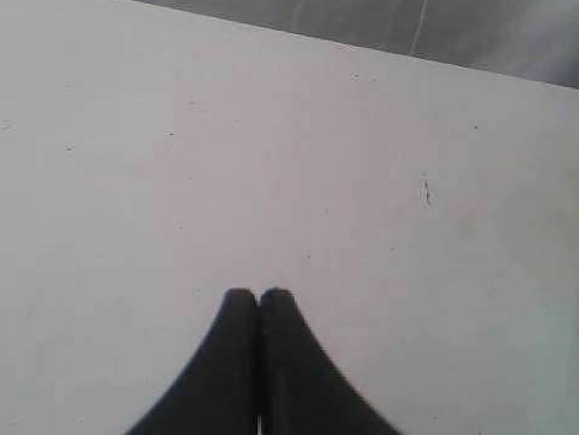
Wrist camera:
Query: how far away is the spot at (x=355, y=420) from the camera in this shot
Result: Approximately 76 millimeters
Query: Need depth of the spot at (x=314, y=50) from the camera.
Result: Approximately 647 millimeters
Query: From the camera, how far is the spot at (x=125, y=112)?
Result: Approximately 492 millimeters
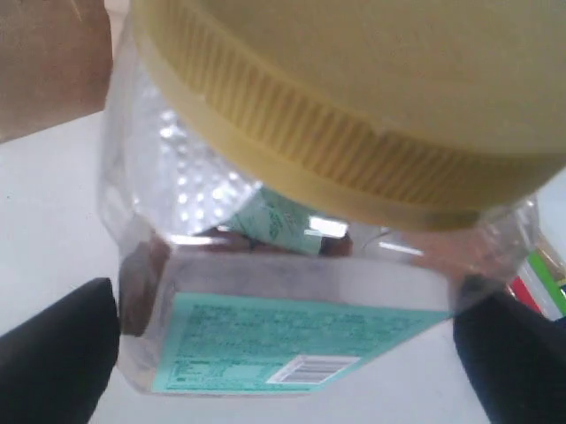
Query: how far away is the spot at (x=24, y=75) from the camera in this shot
Result: Approximately 196 millimeters
Query: Need depth of the spot at (x=57, y=74) from the camera.
Result: Approximately 207 millimeters
Query: From the camera, how far is the spot at (x=41, y=18)?
Result: Approximately 184 millimeters
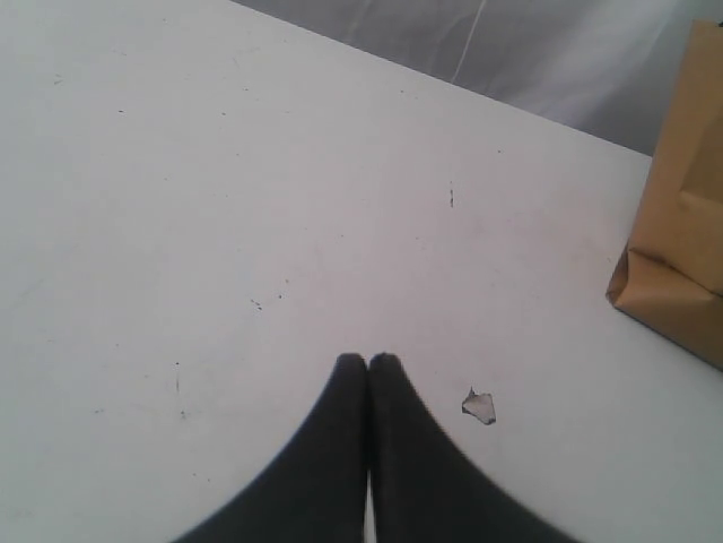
Query: how far away is the spot at (x=510, y=121) from the camera in this shot
Result: Approximately 656 millimeters
Query: Need depth of the spot at (x=549, y=465) from the camera.
Result: Approximately 302 millimeters
Query: From the camera, how far is the spot at (x=55, y=260)?
Result: Approximately 302 millimeters
